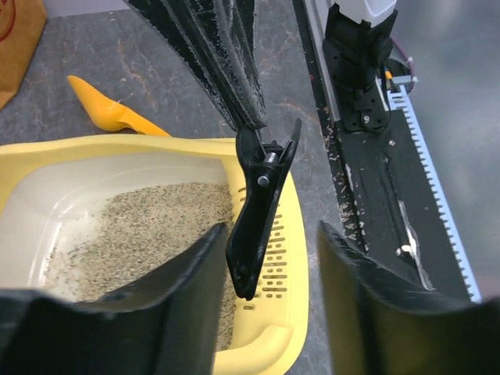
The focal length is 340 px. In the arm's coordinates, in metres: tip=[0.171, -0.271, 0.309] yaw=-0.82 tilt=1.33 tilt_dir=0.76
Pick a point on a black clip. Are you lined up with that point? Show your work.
Black clip: pixel (257, 226)
Spot straight below the gripper: (272, 230)
Gap right in the image ~ -0.002 m
Gap up in the image ~ -0.010 m
Image right, in the arm's axes = (cos(yaw), sin(yaw)) = (cos(-0.82), sin(-0.82)) = (0.682, -0.731)
Image up, in the arm's axes = (-sin(yaw), cos(yaw)) = (0.731, 0.682)
Move = gap right * image right + gap up * image up = -0.002 * (0.682, -0.731) + (-0.010) * (0.731, 0.682) = (-0.009, -0.005) m
New position = tip + move = (0.171, -0.271) + (-0.009, -0.005) = (0.162, -0.276) m
Distance to move = sqrt((-0.009)**2 + (-0.005)**2) = 0.010 m
Lined up (within 0.02 m)? 0.010 < 0.02, so yes
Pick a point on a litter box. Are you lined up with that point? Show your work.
Litter box: pixel (96, 147)
Spot straight below the gripper: (272, 230)
Gap right in the image ~ -0.206 m
Gap up in the image ~ 0.155 m
Image right, in the arm's axes = (cos(yaw), sin(yaw)) = (cos(-0.82), sin(-0.82)) = (0.682, -0.731)
Image up, in the arm's axes = (-sin(yaw), cos(yaw)) = (0.731, 0.682)
Move = gap right * image right + gap up * image up = -0.206 * (0.682, -0.731) + 0.155 * (0.731, 0.682) = (-0.027, 0.256) m
New position = tip + move = (0.171, -0.271) + (-0.027, 0.256) = (0.144, -0.015) m
Distance to move = sqrt((-0.027)**2 + 0.256**2) = 0.257 m
Lined up (within 0.02 m)? 0.257 >= 0.02, so no
